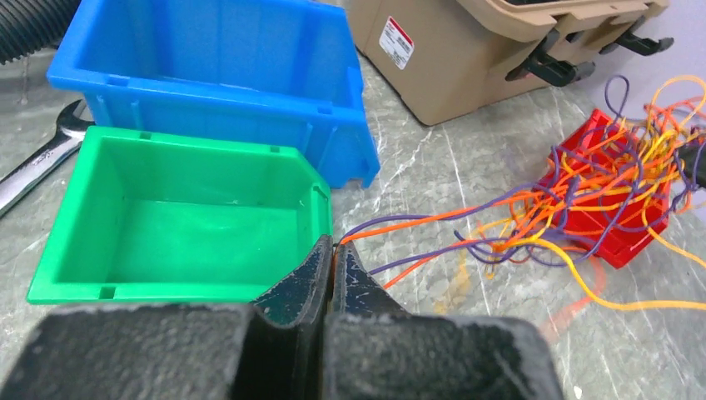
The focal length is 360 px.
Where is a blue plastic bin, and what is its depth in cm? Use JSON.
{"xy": [226, 70], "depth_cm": 38.2}
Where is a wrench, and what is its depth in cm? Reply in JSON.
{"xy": [21, 181], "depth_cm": 27.6}
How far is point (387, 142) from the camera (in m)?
0.433
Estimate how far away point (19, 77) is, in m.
0.328
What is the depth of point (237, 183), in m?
0.296
